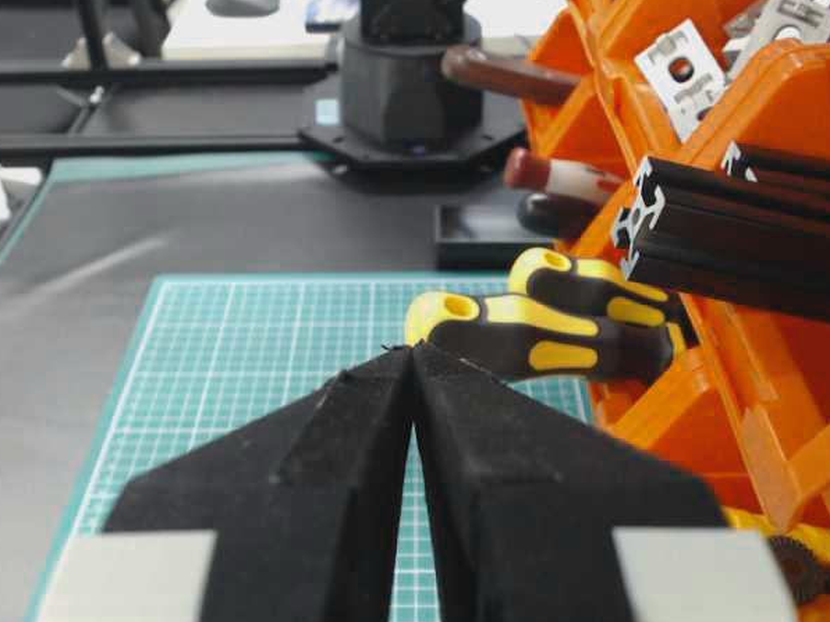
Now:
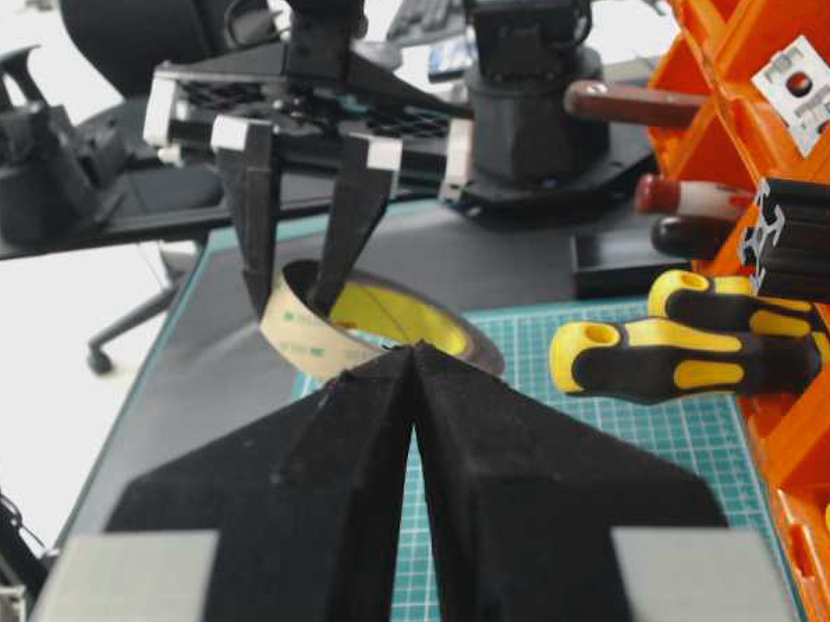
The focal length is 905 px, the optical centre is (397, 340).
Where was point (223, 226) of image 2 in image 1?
[68, 156]
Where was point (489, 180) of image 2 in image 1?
[358, 139]
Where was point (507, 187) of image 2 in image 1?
[375, 148]
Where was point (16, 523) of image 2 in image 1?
out of view
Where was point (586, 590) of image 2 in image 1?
on the gripper
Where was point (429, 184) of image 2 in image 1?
[297, 136]
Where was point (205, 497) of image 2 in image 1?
on the gripper
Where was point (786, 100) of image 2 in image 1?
[666, 84]
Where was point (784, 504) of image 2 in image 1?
hidden
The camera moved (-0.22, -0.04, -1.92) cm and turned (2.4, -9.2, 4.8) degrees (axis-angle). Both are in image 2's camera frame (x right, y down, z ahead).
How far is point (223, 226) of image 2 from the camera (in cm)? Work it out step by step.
Match in image 1: (68, 156)
Lens distortion: small
Without the rotation = (68, 156) rotated by (-2.4, 9.2, -4.8) degrees = (214, 223)
Parallax in x = 214 − 223 = -9 px, too small to triangulate
Depth by eye ≈ 80.5 cm
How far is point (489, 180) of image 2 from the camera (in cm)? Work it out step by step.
Match in image 1: (358, 139)
Lens distortion: small
Without the rotation = (358, 139) rotated by (-2.4, 9.2, -4.8) degrees = (488, 176)
Parallax in y = 176 − 180 = -4 px, too small to triangulate
Depth by eye ≈ 72.2 cm
